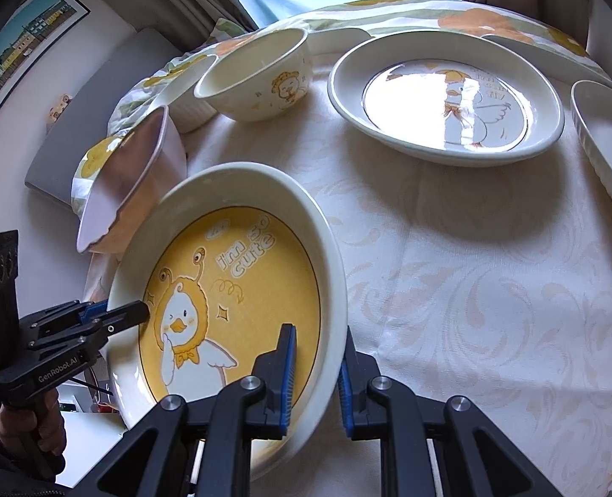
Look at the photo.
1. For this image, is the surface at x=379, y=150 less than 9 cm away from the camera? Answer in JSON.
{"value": false}
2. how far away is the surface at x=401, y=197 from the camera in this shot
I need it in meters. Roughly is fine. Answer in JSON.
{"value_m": 0.14}
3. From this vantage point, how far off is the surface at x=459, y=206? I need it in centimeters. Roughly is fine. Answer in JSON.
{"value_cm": 13}
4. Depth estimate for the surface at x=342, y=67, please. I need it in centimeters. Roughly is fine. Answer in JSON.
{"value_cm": 17}
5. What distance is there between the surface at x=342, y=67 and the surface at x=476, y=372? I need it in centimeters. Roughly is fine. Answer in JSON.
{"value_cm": 22}
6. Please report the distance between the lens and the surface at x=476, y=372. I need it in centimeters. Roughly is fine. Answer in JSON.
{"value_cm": 9}
